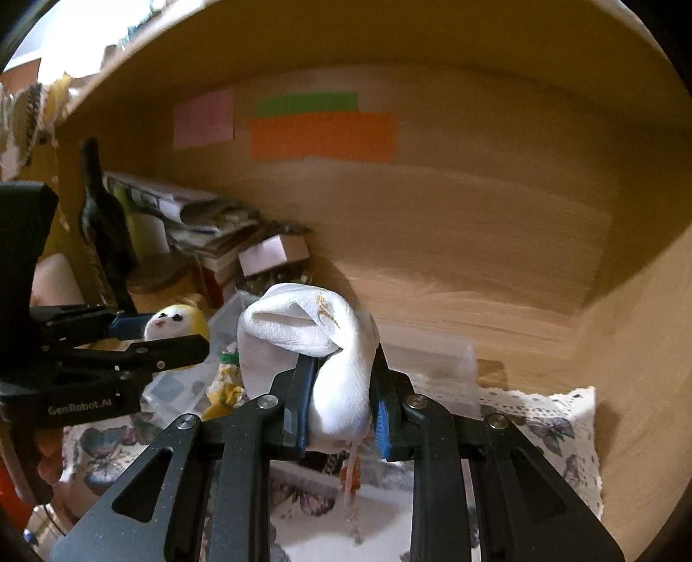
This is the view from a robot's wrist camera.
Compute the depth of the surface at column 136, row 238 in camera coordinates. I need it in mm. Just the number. 301
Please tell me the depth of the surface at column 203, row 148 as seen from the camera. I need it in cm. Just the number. 35.4
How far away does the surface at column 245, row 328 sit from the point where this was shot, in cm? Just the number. 11.7
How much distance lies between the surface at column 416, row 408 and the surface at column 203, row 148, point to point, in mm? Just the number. 455
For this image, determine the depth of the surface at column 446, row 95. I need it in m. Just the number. 0.224
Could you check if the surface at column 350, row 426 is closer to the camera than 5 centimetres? No.
